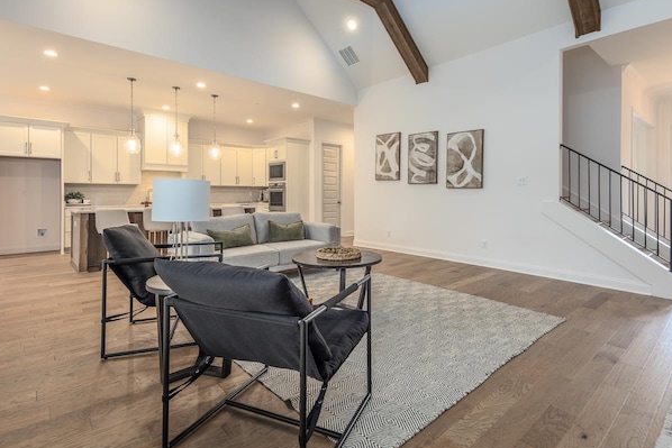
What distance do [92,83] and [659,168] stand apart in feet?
33.1

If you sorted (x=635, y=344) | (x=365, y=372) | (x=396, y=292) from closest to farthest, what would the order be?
(x=365, y=372) < (x=635, y=344) < (x=396, y=292)

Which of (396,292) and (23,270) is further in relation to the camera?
(23,270)

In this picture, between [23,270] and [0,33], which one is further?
[23,270]

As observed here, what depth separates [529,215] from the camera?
490 centimetres

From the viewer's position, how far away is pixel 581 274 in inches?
174

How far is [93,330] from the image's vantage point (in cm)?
291

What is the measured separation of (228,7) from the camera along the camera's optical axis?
16.8 feet

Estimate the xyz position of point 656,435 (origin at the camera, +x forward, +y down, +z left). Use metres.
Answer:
(1.65, 0.96, -1.46)

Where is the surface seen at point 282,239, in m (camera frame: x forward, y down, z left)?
(4.95, 0.21, 0.72)

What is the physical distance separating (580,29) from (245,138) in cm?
737

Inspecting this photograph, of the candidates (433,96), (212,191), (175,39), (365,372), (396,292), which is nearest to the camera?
(365,372)

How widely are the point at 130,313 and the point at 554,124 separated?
5132mm

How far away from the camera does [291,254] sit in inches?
181

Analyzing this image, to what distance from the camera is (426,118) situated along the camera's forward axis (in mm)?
6043

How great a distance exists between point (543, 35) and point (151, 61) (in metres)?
5.07

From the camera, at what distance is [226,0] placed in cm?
511

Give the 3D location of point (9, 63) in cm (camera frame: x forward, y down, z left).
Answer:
(486, -213, 432)

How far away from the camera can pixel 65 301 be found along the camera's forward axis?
3.68 m

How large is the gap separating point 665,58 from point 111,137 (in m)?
9.13

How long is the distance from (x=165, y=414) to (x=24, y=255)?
6.70 metres

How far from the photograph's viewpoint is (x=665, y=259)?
4547 mm

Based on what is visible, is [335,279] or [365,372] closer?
[365,372]
